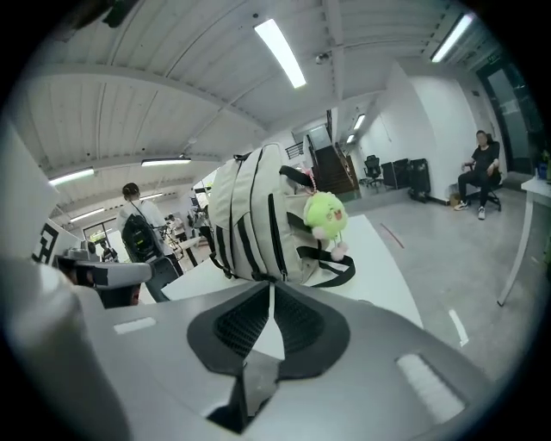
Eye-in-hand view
Point (353, 140) — depth?
(a) 426 centimeters (b) 639 centimeters (c) 283 centimeters (d) 189 centimeters
a
Give me the depth of point (343, 200).
(a) 396 centimeters (b) 267 centimeters (c) 873 centimeters (d) 588 centimeters
a
What distance is point (300, 162) from the camera at?
(a) 72 centimeters (b) 266 centimeters (c) 138 centimeters (d) 511 centimeters
d
I'm wondering how far point (353, 140) is from point (343, 200).
(a) 267 centimeters (b) 123 centimeters (c) 84 centimeters (d) 181 centimeters
a
Looking at this photo, is point (391, 190) or point (170, 139) farther from where the picture was taken?
(a) point (170, 139) (b) point (391, 190)
b
For this photo, is point (357, 212) or point (308, 178) closer to the camera?
(a) point (357, 212) (b) point (308, 178)
b
Roughly how far is point (308, 178) from point (300, 162) in the actual scene?
(a) 269 centimeters (b) 545 centimeters
b
Find the real distance, not the image one, between point (391, 190) and point (357, 212).
(a) 38 centimeters (b) 19 centimeters (c) 77 centimeters (d) 156 centimeters
d
